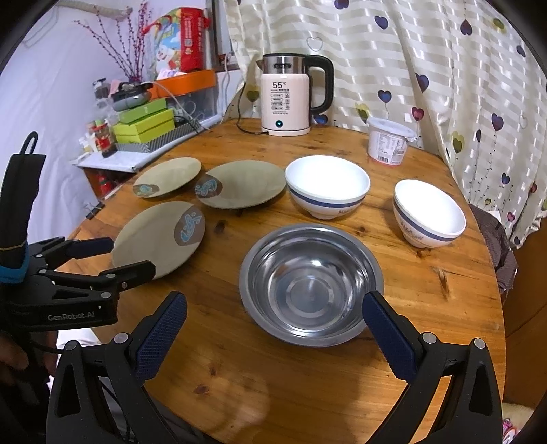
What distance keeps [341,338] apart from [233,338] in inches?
3.92

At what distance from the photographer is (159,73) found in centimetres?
55.0

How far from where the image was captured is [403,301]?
18.9 cm

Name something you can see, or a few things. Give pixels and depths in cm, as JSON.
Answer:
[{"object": "empty round steel bowl", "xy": [310, 283], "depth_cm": 21.4}, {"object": "round wooden tabletop", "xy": [410, 290], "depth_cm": 19.8}]

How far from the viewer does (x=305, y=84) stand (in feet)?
1.466

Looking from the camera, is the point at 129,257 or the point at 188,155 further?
the point at 188,155

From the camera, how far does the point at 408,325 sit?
7.0 centimetres

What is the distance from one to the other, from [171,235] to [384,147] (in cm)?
44.5

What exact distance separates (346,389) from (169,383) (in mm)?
159

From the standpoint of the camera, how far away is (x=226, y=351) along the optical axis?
0.547 feet

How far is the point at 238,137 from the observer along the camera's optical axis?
21.29 inches

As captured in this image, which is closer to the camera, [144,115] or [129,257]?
[129,257]

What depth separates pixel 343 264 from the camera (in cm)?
21.0

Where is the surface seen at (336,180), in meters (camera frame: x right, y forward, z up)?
(0.092, 0.289, 0.074)

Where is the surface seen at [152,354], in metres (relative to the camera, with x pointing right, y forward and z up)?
(-0.049, 0.064, -0.050)

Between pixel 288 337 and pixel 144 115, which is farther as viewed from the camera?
pixel 144 115

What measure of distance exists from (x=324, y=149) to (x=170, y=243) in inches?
15.58

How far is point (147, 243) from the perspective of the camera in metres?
0.262
